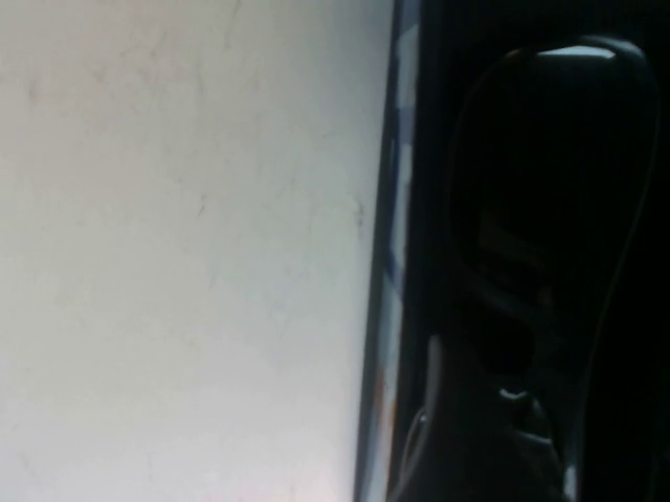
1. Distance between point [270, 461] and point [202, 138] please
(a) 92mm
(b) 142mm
a
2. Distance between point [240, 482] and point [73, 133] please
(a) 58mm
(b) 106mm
b
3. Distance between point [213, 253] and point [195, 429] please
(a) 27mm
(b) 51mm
b
